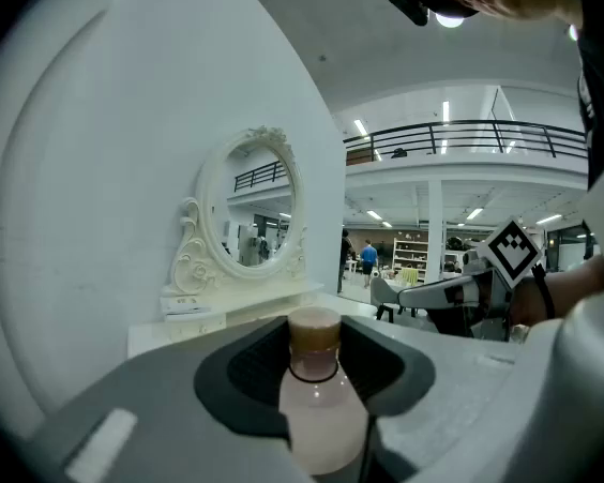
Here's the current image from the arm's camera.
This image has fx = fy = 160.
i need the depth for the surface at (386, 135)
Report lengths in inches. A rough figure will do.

About 119 in

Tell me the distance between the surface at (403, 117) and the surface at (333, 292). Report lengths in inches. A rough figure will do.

About 196 in

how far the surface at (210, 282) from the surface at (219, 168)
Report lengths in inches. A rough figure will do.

About 16 in

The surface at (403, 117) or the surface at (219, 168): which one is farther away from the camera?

The surface at (403, 117)

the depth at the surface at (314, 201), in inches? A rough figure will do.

About 39 in

